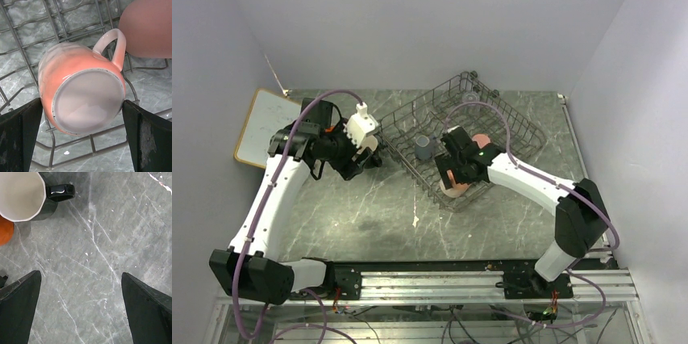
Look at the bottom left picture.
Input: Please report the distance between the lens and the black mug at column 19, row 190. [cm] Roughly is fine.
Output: 29 centimetres
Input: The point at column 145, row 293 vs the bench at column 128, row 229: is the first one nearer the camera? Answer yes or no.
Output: Yes
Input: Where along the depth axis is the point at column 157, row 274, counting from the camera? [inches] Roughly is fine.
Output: 14 inches
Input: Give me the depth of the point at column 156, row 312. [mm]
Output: 86 millimetres
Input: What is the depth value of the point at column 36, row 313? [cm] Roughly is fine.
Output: 41 centimetres
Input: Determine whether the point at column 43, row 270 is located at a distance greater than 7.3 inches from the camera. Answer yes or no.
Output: Yes
